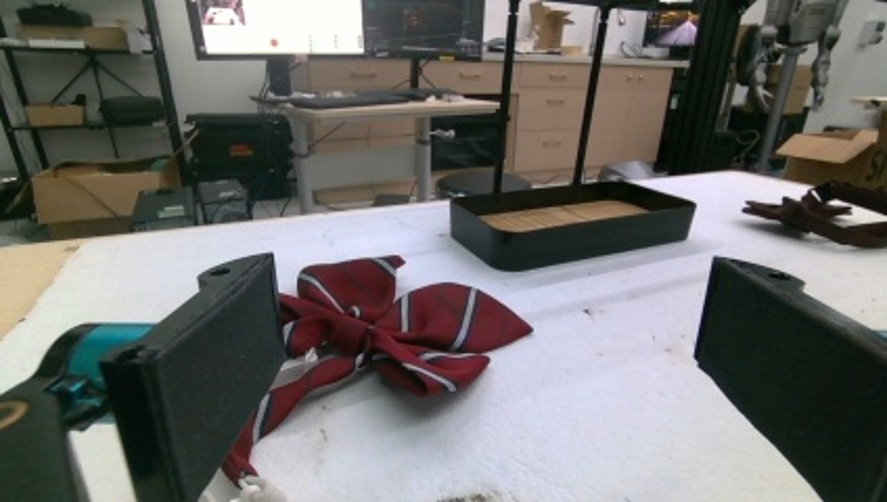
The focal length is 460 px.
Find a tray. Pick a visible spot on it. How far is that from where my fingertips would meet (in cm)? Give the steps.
Where the fingertips would meet: at (482, 281), depth ≈ 11.4 cm
Tray: at (542, 235), depth ≈ 31.9 cm
Forward = object depth − fingertip depth = 31.9 − 11.4 = 20.5 cm
Right of the fingertips ≈ 6.0 cm
Down from the fingertips ≈ -1.8 cm
Straight-line distance = √(forward² + right² + down²) = √(20.5² + 6.0² + (-1.8)²) = 21.4 cm
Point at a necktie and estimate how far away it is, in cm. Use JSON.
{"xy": [417, 337], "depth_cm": 22.2}
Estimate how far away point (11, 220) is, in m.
2.215
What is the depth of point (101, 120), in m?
2.403
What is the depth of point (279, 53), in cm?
156.1
